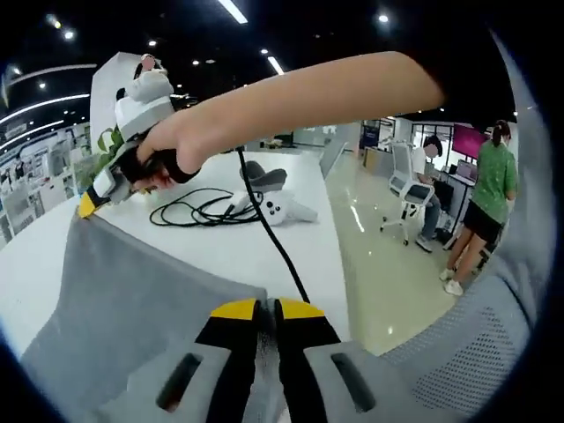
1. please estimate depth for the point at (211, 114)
0.13 metres
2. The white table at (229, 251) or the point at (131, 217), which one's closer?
The white table at (229, 251)
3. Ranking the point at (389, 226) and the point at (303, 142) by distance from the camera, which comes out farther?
The point at (303, 142)
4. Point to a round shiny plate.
The camera can't see the round shiny plate from here.
